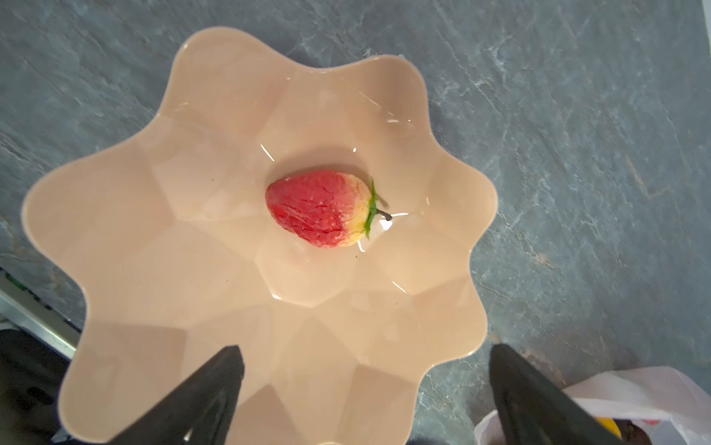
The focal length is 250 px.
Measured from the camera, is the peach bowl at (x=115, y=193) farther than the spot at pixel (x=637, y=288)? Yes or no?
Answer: No.
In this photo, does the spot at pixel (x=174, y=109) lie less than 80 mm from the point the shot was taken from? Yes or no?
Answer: No.
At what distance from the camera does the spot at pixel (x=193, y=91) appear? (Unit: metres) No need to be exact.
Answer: ~0.13 m.
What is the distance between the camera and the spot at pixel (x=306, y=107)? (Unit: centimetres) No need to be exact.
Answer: ~15 cm.
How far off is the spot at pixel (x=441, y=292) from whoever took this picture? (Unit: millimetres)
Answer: ~199 mm.
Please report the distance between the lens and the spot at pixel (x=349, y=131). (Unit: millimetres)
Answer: ~169 mm.
